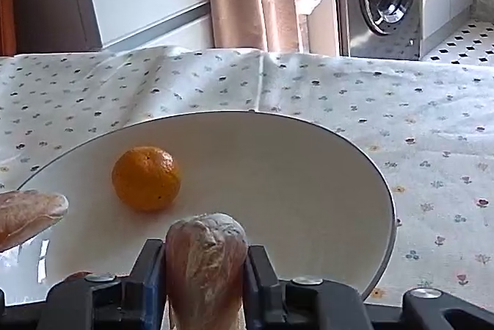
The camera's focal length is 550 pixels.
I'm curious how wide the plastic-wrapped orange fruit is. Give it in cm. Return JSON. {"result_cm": 4.1}
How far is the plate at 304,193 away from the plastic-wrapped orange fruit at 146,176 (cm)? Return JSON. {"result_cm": 9.1}
